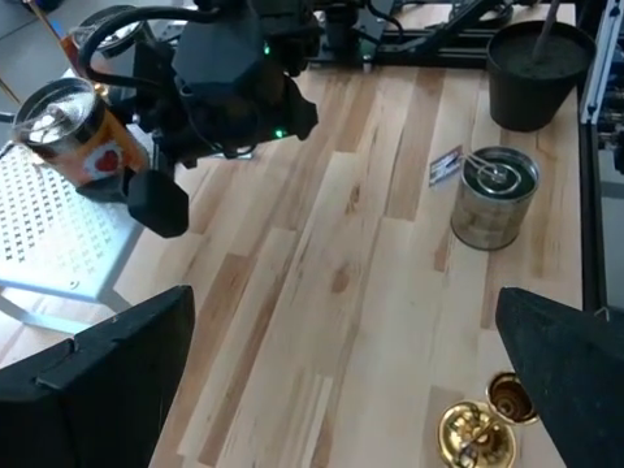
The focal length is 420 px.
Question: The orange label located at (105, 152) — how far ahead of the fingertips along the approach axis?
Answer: 27.1 centimeters.

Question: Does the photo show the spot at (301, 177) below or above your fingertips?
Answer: Above.

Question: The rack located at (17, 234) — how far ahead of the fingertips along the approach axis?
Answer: 28.6 centimeters.

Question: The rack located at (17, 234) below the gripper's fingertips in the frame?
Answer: No.

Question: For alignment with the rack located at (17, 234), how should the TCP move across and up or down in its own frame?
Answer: 29.3 centimeters to the left, then 8.1 centimeters down.

